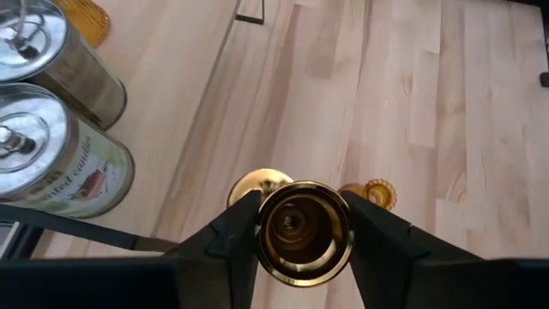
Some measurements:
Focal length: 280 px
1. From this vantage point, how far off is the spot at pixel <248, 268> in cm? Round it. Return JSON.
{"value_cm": 8}
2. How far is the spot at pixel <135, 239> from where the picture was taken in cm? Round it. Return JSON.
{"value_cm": 20}
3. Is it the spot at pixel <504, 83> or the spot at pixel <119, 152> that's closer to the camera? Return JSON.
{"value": "spot at pixel <119, 152>"}
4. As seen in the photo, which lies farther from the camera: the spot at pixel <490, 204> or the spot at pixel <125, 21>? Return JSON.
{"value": "spot at pixel <490, 204>"}
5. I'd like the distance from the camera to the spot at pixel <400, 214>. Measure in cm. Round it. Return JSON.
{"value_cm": 40}
